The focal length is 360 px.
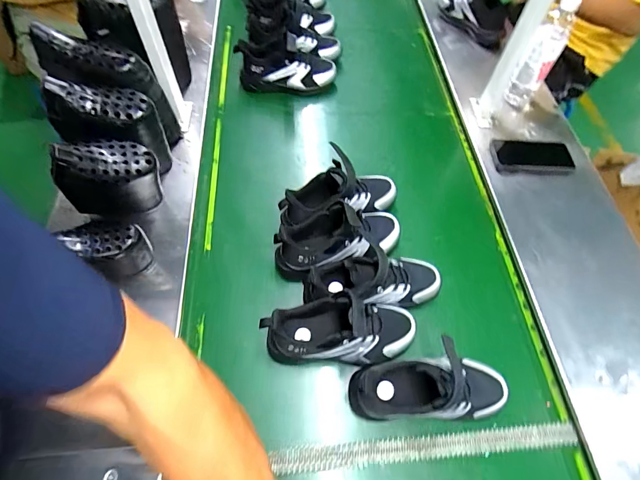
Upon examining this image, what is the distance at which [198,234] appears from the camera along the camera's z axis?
662 mm

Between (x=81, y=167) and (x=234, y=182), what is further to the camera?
(x=234, y=182)

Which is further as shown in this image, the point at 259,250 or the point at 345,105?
the point at 345,105

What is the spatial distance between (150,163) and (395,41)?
2.429 ft

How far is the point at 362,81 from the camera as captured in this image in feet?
2.882

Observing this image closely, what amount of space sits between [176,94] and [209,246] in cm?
34.0

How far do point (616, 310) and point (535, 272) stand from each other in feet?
0.443

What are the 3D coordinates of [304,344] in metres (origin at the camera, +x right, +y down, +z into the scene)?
(-0.022, 0.146, 0.511)

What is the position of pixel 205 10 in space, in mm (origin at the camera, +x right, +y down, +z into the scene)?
(-321, -645, 1035)

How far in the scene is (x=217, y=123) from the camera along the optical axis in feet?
2.683

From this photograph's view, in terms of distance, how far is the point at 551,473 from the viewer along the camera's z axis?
49.0 centimetres

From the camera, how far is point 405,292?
0.563 meters

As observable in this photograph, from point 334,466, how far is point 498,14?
1.052 m

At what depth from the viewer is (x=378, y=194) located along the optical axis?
671 mm

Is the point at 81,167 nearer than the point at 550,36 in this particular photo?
Yes

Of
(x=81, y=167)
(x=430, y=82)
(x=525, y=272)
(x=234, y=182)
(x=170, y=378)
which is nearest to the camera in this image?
(x=170, y=378)

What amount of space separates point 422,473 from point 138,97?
26.95 inches

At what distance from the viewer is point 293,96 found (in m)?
0.880

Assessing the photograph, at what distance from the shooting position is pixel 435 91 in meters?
0.863

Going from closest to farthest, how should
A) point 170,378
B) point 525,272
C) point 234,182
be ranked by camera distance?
point 170,378, point 525,272, point 234,182

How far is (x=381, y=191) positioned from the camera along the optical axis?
673mm

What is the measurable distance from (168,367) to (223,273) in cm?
39.8

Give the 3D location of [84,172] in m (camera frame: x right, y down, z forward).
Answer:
(-0.319, -0.092, 0.506)
